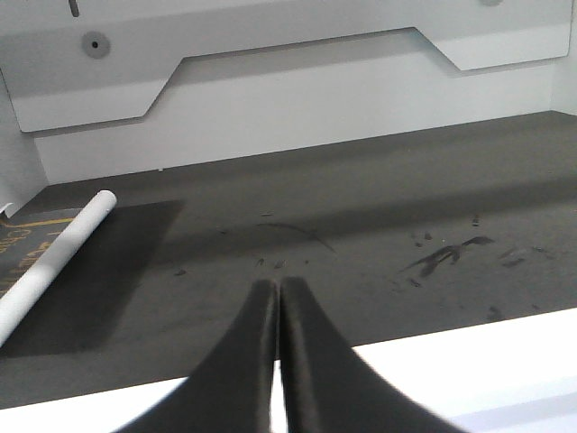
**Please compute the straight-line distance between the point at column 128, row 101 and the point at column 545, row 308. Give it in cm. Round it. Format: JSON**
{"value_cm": 85}

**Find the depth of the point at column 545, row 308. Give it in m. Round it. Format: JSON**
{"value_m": 0.41}

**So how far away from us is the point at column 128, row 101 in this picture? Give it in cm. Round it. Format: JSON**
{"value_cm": 97}

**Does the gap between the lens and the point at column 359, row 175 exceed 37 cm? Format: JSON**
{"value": true}

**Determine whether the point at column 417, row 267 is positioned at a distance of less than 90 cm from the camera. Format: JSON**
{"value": true}

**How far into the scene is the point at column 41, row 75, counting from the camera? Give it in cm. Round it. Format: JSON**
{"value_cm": 93}

